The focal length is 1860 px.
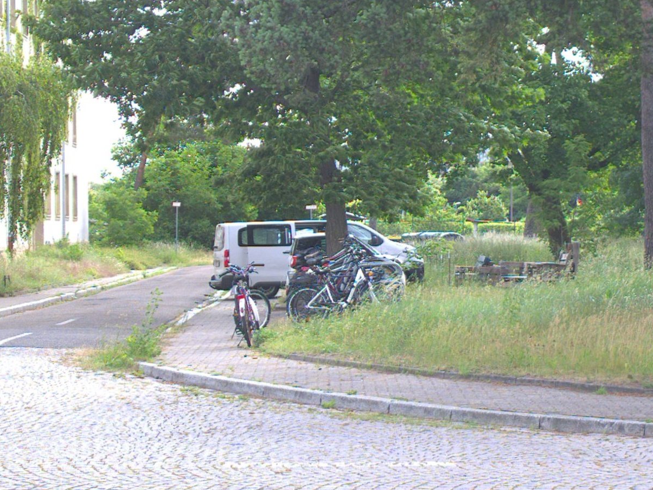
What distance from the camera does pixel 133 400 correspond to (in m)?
17.3

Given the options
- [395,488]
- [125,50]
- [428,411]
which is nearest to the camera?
[395,488]

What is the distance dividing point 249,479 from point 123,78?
23827 millimetres

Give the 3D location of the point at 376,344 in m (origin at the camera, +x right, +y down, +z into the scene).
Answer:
(0.56, 1.11, 20.94)

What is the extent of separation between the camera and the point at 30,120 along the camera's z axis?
45.2 meters

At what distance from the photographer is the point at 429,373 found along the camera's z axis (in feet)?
61.5

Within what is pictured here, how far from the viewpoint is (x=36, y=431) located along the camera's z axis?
47.4 feet

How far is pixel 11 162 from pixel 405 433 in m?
32.6

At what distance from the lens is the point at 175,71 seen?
34.9 metres

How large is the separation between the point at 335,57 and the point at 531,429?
5.37m

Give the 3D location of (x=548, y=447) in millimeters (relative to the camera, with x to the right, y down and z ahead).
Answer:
(1596, 1447, 13324)

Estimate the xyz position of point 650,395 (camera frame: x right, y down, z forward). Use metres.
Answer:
(2.88, 1.33, 16.50)

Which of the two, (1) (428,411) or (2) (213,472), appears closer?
(2) (213,472)

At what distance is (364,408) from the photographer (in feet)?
55.0

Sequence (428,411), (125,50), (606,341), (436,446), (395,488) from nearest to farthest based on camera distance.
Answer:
(395,488), (436,446), (428,411), (606,341), (125,50)

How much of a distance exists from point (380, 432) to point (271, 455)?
6.57ft

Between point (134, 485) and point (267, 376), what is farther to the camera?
point (267, 376)

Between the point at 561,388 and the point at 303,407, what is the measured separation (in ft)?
7.98

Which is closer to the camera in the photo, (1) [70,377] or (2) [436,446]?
(2) [436,446]

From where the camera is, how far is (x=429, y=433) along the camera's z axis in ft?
47.7

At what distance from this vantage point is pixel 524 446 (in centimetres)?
1346

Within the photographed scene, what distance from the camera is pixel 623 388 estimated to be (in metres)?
16.7

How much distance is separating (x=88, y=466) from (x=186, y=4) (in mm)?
27081
